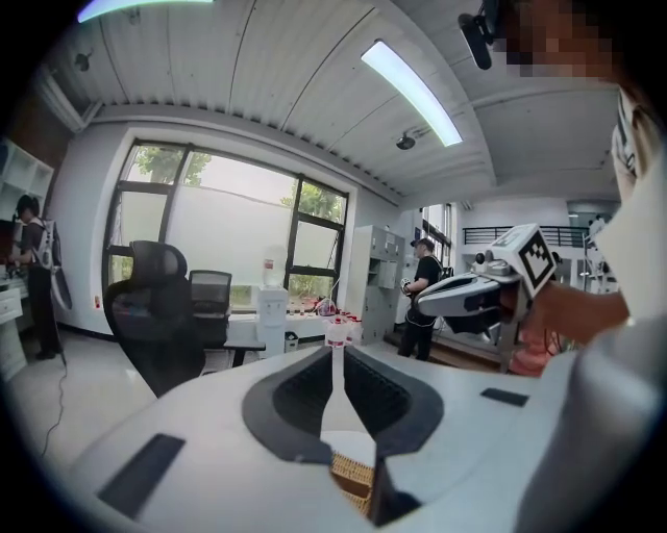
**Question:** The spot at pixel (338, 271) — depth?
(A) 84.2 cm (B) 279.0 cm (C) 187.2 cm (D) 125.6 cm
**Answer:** B

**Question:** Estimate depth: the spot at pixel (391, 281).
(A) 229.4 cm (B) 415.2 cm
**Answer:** A

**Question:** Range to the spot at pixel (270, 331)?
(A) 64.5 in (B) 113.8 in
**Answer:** A

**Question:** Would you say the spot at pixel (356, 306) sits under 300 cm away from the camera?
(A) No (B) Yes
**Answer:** B

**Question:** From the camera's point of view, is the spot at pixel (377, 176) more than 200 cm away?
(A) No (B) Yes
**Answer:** B

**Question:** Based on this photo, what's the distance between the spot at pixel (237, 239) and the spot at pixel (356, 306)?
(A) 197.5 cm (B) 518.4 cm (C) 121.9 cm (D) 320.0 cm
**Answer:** A

